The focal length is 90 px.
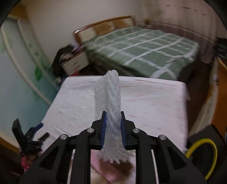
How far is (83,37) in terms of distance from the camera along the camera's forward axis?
181.9cm

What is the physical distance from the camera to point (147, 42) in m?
1.140

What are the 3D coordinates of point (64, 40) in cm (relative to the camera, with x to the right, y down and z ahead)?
(-122.7, -132.4, 165.5)

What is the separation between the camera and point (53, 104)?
423 millimetres

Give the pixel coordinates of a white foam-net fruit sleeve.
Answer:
(108, 97)

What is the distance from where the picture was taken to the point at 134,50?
0.997 metres

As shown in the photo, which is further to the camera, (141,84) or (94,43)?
(94,43)

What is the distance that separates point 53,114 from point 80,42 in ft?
6.852

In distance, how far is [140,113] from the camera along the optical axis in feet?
0.897

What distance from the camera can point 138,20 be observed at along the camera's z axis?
219.6 cm

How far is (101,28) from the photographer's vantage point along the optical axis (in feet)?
5.844

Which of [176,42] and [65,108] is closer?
[65,108]

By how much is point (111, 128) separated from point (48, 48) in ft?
7.966

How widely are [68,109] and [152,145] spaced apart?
39.3 centimetres

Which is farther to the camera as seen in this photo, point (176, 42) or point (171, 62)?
point (176, 42)

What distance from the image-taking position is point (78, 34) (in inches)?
66.62

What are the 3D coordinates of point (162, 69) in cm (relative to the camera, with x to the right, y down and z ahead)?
(40.6, -18.7, 61.0)

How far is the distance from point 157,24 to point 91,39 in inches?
88.72
